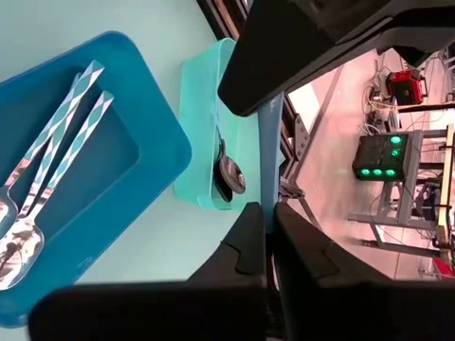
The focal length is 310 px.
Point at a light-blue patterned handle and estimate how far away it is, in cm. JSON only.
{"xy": [94, 70], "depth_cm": 26.4}
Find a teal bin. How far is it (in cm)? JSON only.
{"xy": [203, 69], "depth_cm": 34.3}
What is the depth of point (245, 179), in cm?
43.9
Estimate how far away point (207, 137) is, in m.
0.335
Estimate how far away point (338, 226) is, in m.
3.267
